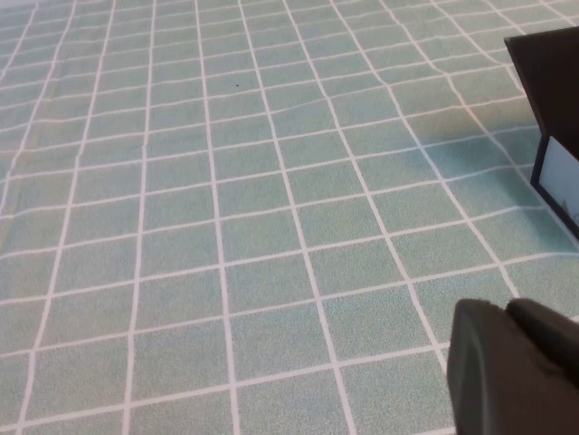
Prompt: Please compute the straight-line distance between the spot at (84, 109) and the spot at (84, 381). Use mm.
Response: The distance is about 280mm.

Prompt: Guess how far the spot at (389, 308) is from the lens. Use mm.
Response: It's roughly 276mm from the lens.

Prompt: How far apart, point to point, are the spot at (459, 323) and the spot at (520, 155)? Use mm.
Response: 289mm

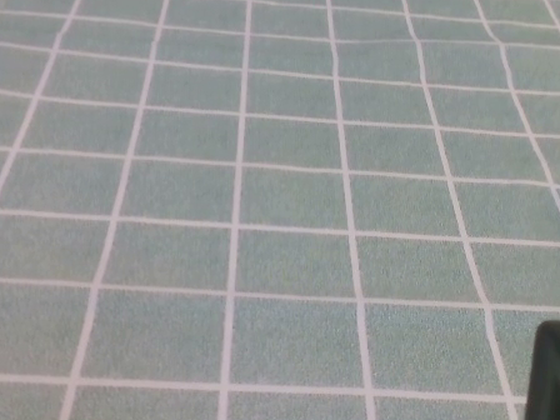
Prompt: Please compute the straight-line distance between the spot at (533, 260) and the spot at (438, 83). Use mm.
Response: The distance is about 135mm.

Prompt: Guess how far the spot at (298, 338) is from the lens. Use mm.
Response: It's roughly 268mm from the lens.

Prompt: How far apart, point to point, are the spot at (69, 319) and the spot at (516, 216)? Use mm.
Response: 190mm

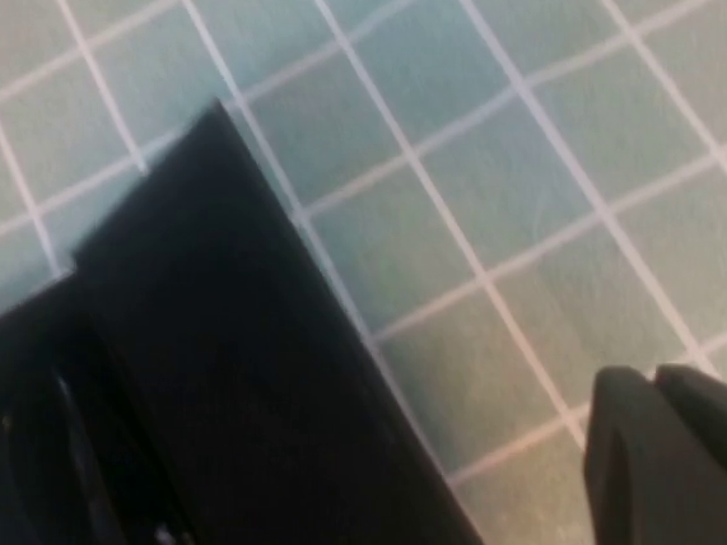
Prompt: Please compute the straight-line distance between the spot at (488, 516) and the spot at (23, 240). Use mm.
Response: The distance is about 184mm.

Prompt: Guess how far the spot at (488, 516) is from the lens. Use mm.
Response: It's roughly 227mm from the lens.

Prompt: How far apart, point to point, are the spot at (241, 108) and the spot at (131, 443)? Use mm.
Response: 126mm

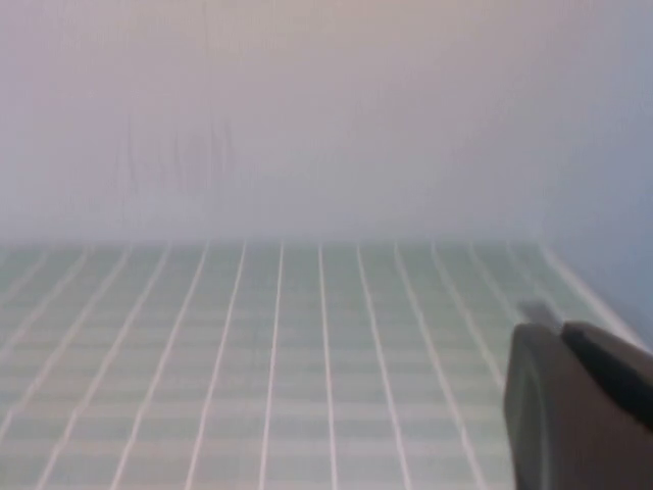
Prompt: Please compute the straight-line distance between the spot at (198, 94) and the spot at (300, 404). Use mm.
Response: The distance is about 353mm.

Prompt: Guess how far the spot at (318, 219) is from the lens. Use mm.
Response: It's roughly 698mm from the lens.

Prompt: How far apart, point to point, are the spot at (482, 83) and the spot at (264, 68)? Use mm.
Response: 219mm

